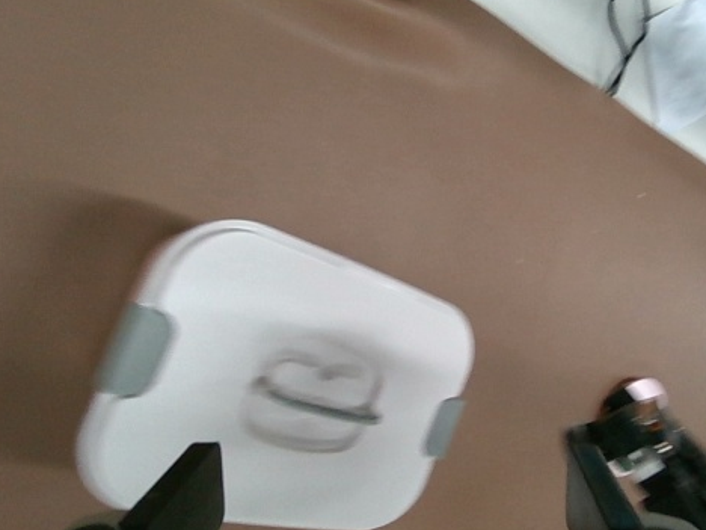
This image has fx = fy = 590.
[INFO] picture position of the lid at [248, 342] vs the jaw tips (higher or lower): higher
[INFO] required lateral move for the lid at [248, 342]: left
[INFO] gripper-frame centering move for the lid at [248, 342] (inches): 5.4 left / 1.3 down
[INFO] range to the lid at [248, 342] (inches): 18.4
